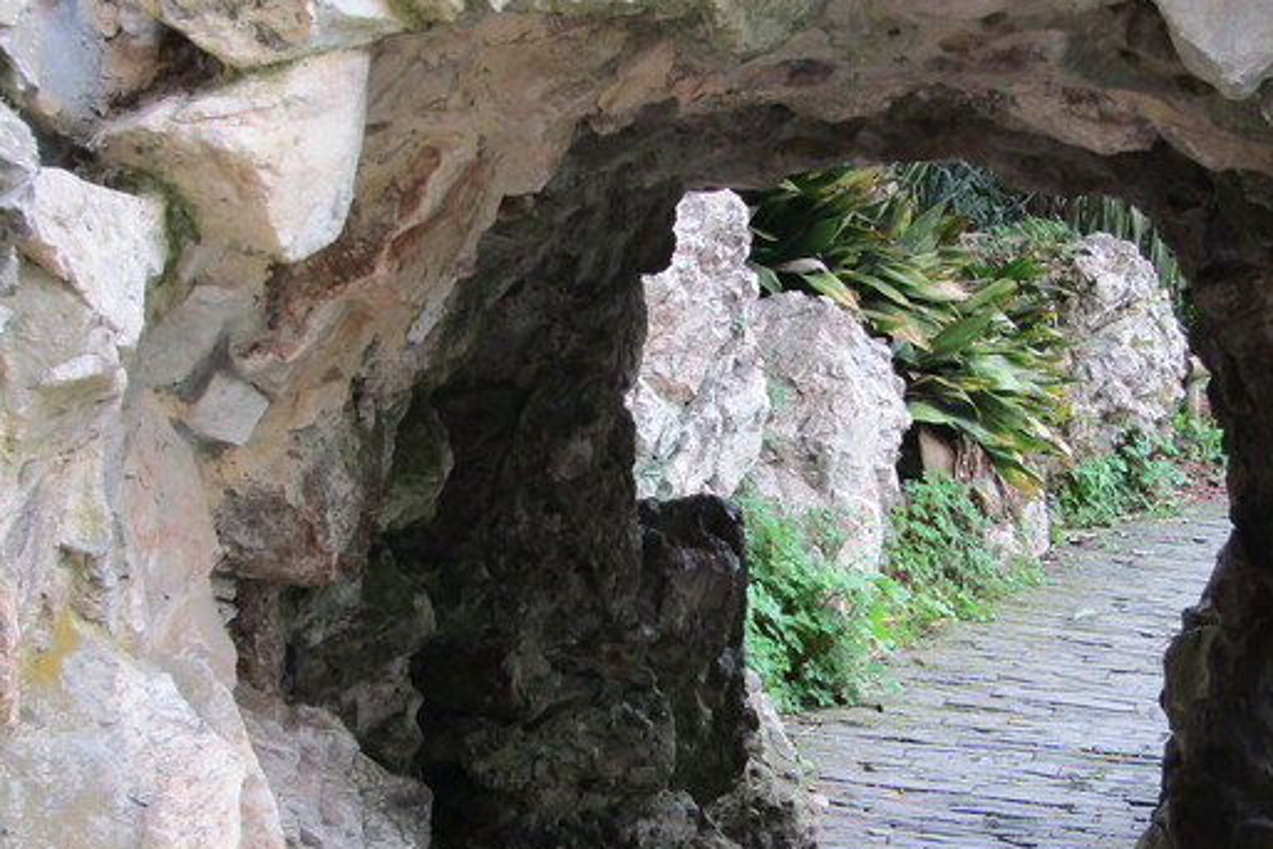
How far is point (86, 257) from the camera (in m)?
2.395
